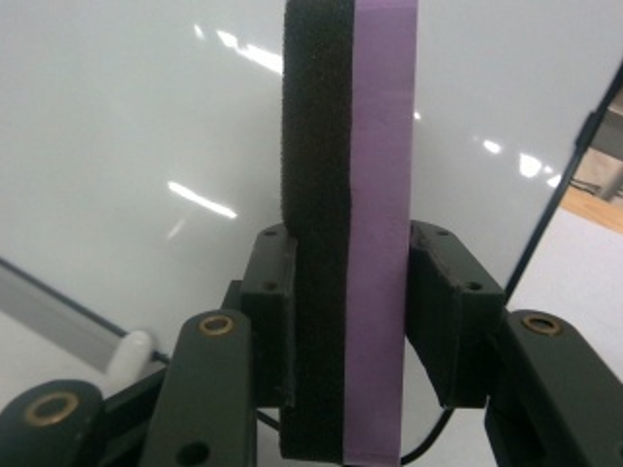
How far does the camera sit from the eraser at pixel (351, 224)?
~3.5 in
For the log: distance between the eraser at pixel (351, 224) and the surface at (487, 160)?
~3.2 in
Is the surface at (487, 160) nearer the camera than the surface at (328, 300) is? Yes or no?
No
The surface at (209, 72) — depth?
~6.4 in
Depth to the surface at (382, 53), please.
~3.4 in
